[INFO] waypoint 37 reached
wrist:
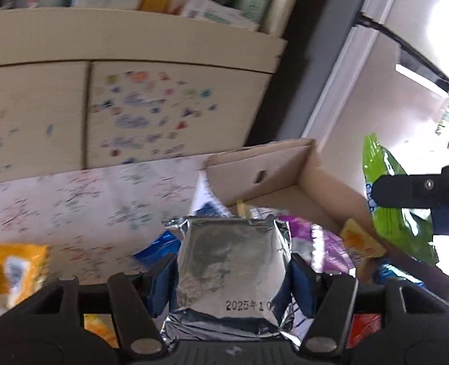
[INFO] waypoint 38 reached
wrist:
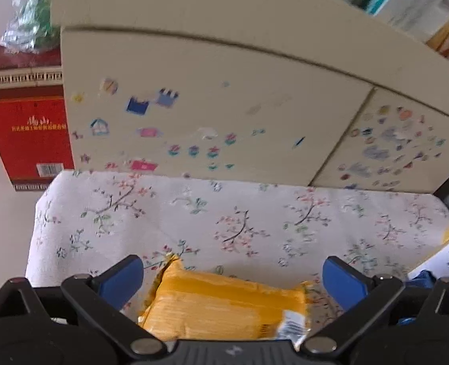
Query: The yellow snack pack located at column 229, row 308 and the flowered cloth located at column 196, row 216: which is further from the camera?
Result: the flowered cloth
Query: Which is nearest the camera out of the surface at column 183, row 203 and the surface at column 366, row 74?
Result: the surface at column 366, row 74
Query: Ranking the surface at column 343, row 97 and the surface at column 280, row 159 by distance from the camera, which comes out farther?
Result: the surface at column 280, row 159
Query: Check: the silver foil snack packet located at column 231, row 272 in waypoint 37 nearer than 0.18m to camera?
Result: yep
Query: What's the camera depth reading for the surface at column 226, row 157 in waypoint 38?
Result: about 0.292m
